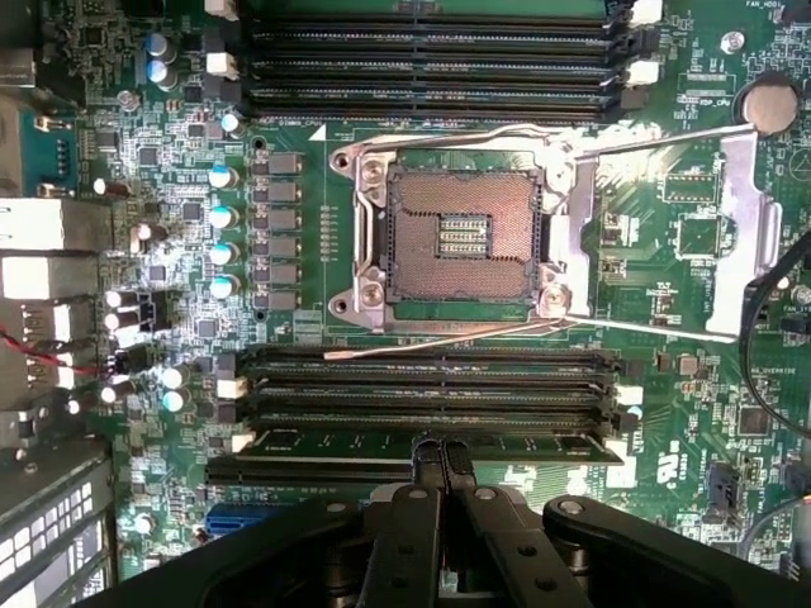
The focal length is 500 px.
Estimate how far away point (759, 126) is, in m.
0.186
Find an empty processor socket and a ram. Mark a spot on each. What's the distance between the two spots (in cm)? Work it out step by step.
Empty processor socket: pixel (461, 248), depth ≈ 19.4 cm
Ram: pixel (368, 443), depth ≈ 19.5 cm
Gap across the image ≈ 8.4 cm
Depth gap = 19.5 - 19.4 = 0.1 cm
Total distance = √(gap across the image² + depth gap²) = √(8.4² + 0.1²) = 8.4 cm
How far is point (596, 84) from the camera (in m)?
0.183
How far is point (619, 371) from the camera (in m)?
0.185
